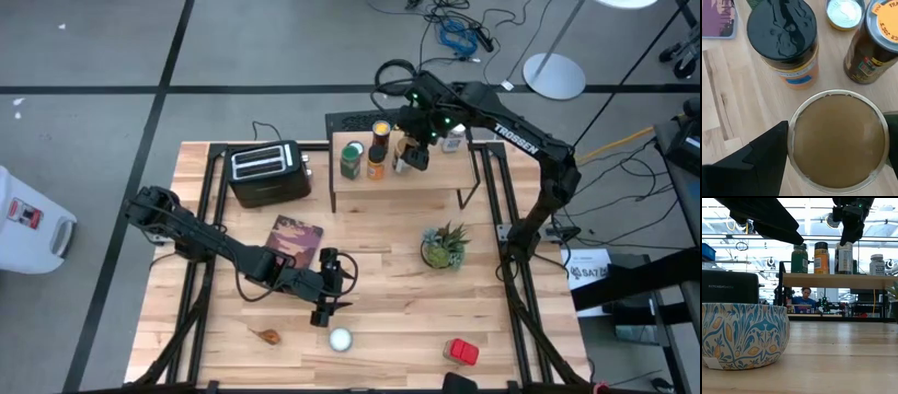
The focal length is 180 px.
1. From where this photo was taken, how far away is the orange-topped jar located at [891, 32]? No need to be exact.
About 11 centimeters
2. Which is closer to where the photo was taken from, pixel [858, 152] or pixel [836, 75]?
Pixel [858, 152]
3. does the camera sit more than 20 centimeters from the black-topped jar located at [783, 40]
No
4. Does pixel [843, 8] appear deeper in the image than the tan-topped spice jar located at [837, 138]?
Yes
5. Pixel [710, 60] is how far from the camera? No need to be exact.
About 40 centimeters
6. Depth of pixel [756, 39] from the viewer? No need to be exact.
About 11 centimeters
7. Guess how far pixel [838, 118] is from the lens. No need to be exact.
About 10 centimeters
